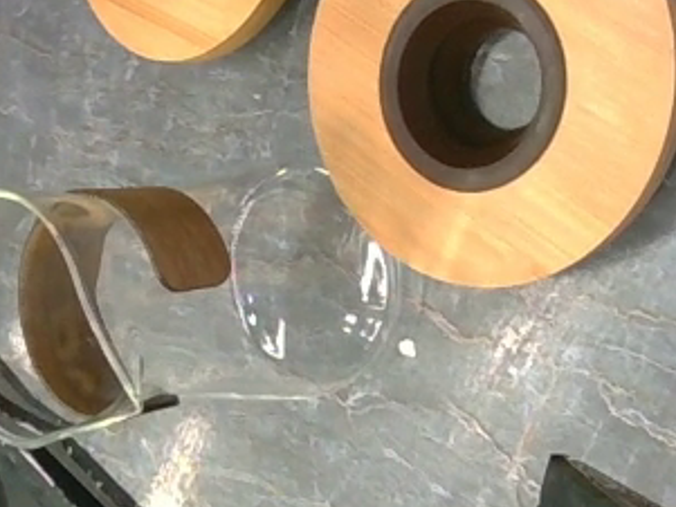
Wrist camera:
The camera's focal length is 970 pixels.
Please tell me the depth of the spot at (x=308, y=50) as seen from the camera.

14.2 in

Could you work out the distance between the spot at (x=398, y=290) and the spot at (x=652, y=472)?

4.1 in

Depth of the spot at (x=652, y=380) from the viewer?

11.5 in

depth check: the spot at (x=398, y=290) vs the spot at (x=652, y=472), which is farther

The spot at (x=398, y=290)

Out of the spot at (x=50, y=481) and the spot at (x=607, y=366), which is closer in?

The spot at (x=607, y=366)

